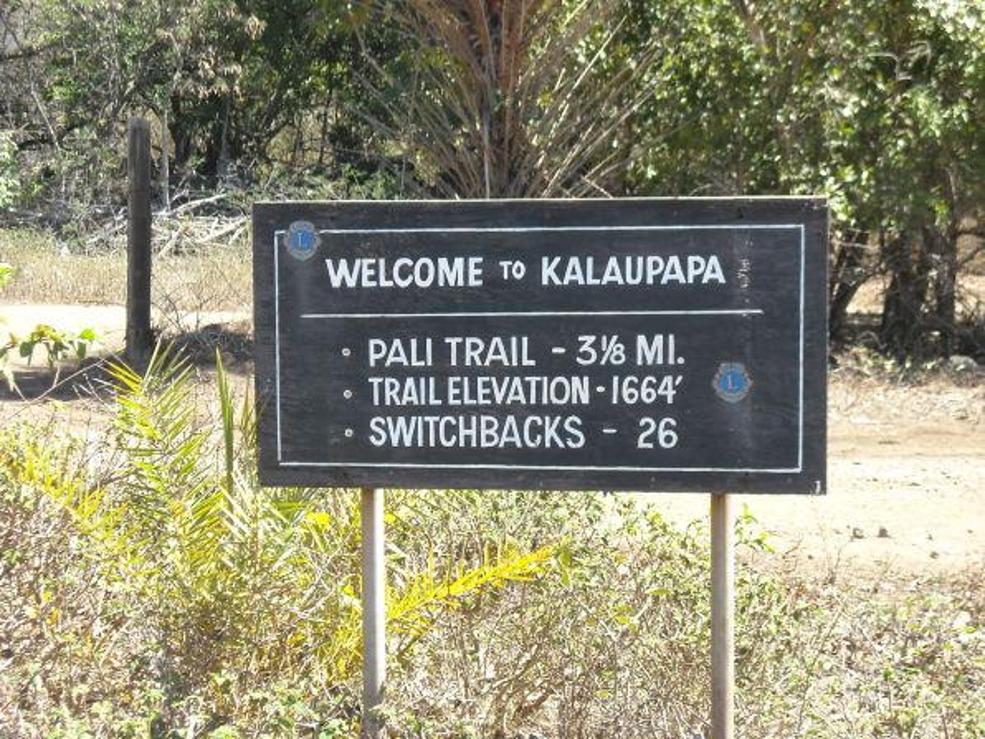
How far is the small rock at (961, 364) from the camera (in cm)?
1299.2
